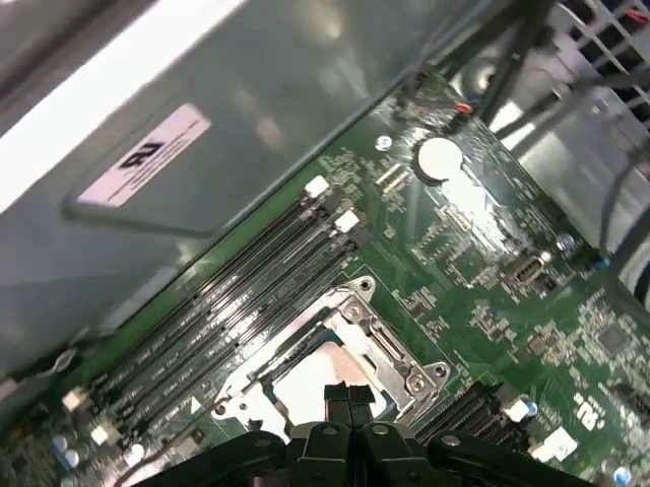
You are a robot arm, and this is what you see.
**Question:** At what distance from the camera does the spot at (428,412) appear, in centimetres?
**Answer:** I'd say 19.8 cm.

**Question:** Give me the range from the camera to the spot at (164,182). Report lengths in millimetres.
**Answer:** Around 102 mm.

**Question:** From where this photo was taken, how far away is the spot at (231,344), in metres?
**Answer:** The spot at (231,344) sits about 0.198 m away.

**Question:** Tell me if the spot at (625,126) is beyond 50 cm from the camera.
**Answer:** no

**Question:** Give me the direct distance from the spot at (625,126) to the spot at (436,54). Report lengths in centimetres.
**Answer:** approx 10.8 cm

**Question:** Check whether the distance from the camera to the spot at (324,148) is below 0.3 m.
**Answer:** yes

